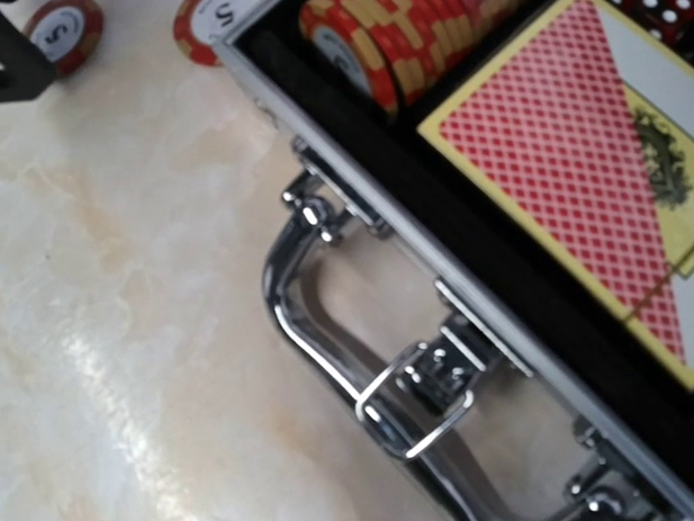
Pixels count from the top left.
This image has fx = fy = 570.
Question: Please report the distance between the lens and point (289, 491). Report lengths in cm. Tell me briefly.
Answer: From the lens, point (289, 491) is about 15.0 centimetres away.

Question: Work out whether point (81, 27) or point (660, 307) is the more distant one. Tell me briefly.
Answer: Between point (81, 27) and point (660, 307), the one lying at greater depth is point (81, 27).

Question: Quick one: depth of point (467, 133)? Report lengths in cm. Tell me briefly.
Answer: The range from the camera to point (467, 133) is 13.7 centimetres.

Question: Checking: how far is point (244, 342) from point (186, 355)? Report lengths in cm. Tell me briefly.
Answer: Point (244, 342) and point (186, 355) are 1.9 centimetres apart.

